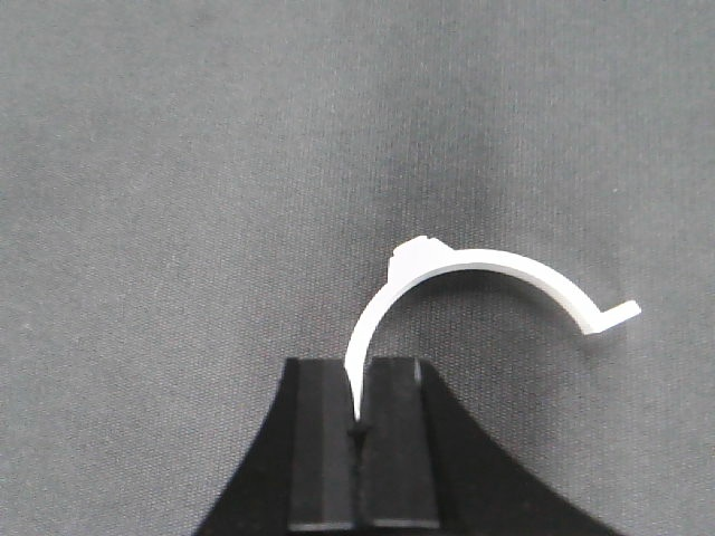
Q1. If you stretched a string from pixel column 3, row 65 straight to pixel column 310, row 245, how long would it be, in m? Format: JSON
A1. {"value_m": 0.222}

Q2. Please verify whether the lens is less than 0.51 m from pixel column 3, row 65. Format: JSON
A2. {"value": true}

Q3. How far is pixel column 547, row 69 from where the picture was taken, in m? Format: JSON
A3. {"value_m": 0.286}

